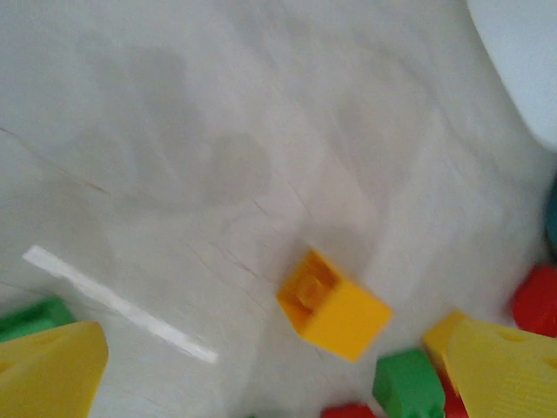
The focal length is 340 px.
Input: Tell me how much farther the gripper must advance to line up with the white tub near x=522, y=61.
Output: 9.1 cm
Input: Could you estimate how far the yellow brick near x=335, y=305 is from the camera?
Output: 14.5 cm
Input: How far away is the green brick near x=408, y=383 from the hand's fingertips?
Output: 15.3 cm
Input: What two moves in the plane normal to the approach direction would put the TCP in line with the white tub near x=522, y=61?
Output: Right by 10.7 cm, then up by 6.6 cm
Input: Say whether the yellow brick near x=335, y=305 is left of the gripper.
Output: No
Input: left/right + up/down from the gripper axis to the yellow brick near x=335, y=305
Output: Right by 2.6 cm, then down by 2.7 cm
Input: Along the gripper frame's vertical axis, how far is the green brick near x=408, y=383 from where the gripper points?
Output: Down by 11.0 cm
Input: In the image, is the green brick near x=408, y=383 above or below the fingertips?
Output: Below
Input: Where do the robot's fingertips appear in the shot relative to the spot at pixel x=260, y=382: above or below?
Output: Above
